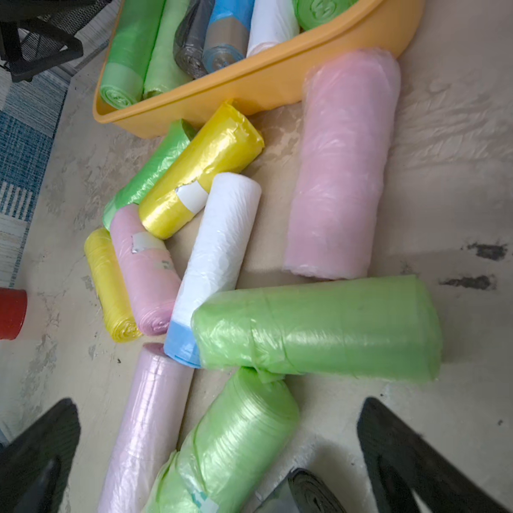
In the gripper frame, what is the left/right and up/down move toward the longer light green roll seen at (234,443)? In its own frame, the gripper should go toward the longer light green roll seen at (234,443) by 0.9 cm to the right and 8.5 cm down.
What's the approach-axis offset to the short light green roll seen at (318,328) from the fingertips? Counting only the direction the gripper points, the short light green roll seen at (318,328) is ahead of the jaw tips by 6.2 cm.
Test item: indicate whether the short light green roll seen at (318,328) is located left or right of the gripper. To reach the short light green roll seen at (318,328), the hand has to go right.
